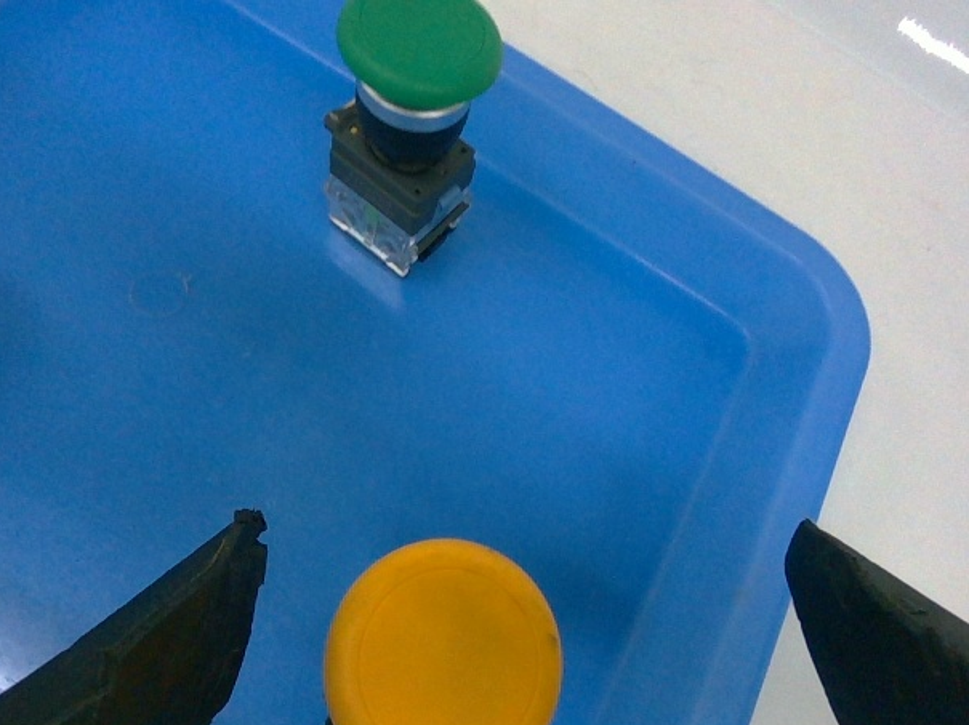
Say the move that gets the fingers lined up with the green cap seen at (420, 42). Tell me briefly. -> Just 2.1 centimeters left and 6.9 centimeters up.
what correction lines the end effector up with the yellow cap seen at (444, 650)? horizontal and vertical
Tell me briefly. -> 1.2 centimeters left and 1.3 centimeters down to line up with the yellow cap seen at (444, 650).
